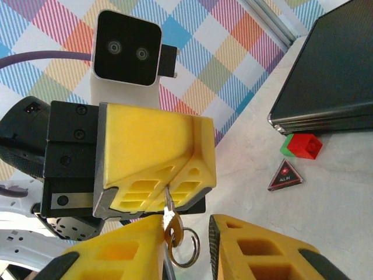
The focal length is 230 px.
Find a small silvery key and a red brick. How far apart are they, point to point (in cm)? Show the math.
Small silvery key: pixel (173, 220), depth ~ 8.5 cm
Red brick: pixel (307, 145), depth ~ 37.9 cm
Gap across the image ~ 21.1 cm
Depth gap = 37.9 - 8.5 = 29.4 cm
Straight-line distance = sqrt(gap across the image**2 + depth gap**2) = sqrt(21.1**2 + 29.4**2) = 36.2 cm
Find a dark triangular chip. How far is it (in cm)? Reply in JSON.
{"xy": [285, 176], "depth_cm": 40.4}
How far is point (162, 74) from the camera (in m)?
0.164
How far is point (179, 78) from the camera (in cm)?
71.3
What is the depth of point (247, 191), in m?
0.475
